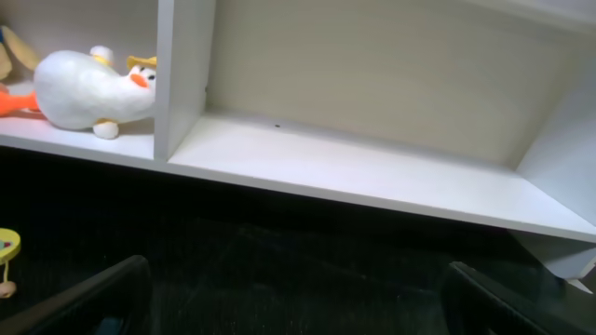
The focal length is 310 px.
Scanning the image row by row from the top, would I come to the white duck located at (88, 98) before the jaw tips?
yes

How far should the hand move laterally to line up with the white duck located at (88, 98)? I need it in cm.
19.8 cm to the left

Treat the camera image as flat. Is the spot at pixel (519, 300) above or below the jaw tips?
below

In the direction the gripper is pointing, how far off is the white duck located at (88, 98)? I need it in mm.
~204 mm

